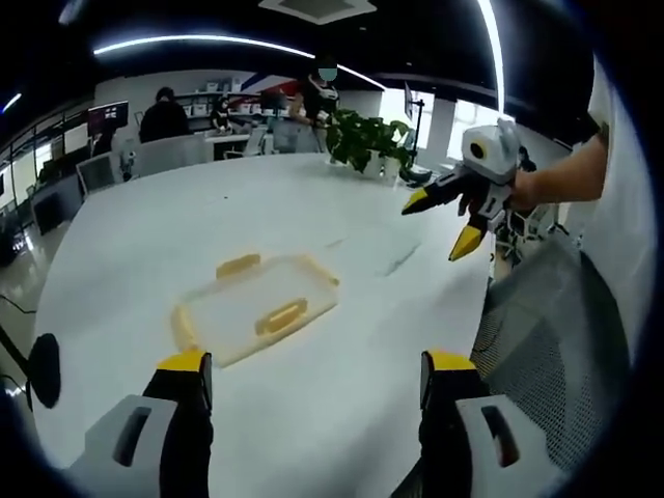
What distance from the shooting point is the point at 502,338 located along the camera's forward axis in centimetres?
23.7

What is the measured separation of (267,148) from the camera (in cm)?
264.2

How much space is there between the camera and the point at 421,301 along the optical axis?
10.77 inches

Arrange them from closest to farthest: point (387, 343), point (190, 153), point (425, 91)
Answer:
point (387, 343) < point (190, 153) < point (425, 91)

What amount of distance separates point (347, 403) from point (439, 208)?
69.5 centimetres

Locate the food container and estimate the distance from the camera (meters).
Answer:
(257, 307), 0.235 meters

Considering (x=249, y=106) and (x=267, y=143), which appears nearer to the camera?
(x=267, y=143)

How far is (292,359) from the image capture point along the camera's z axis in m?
0.19

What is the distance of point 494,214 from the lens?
8.57 inches

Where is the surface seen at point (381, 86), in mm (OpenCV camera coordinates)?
(1468, -4492, 4643)

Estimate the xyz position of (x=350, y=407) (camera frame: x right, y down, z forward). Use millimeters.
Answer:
(19, 131, 151)

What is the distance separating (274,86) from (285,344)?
5.38 m

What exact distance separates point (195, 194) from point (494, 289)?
0.74m

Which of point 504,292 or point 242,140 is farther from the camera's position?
point 242,140

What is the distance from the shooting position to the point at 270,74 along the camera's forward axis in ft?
12.00

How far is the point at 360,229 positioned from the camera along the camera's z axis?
0.43m

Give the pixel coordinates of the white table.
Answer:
(135, 228)

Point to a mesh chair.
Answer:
(540, 342)

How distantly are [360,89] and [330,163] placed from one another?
5689 millimetres

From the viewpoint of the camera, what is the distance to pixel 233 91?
3.53 meters
